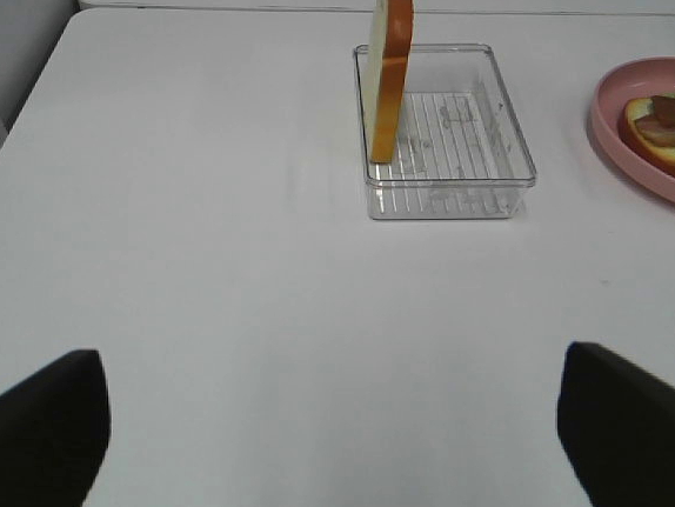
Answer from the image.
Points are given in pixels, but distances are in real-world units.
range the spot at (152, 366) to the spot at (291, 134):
25.5 cm.
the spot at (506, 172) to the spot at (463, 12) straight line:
29.7 cm.
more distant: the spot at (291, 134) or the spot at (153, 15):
The spot at (153, 15).
